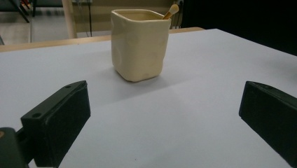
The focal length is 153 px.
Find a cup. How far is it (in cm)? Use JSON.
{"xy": [140, 43], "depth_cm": 23.3}
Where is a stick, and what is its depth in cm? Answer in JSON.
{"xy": [172, 11], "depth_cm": 24.3}
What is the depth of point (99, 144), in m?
0.18
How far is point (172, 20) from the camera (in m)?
1.93
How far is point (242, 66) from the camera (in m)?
0.39
